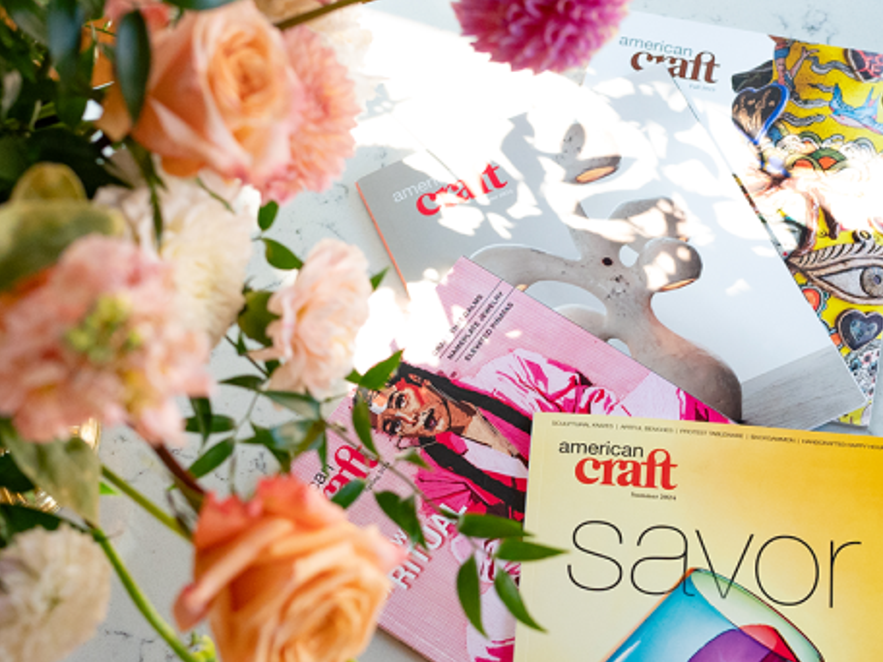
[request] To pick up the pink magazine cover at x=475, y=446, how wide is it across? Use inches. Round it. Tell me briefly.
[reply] Approximately 9 inches.
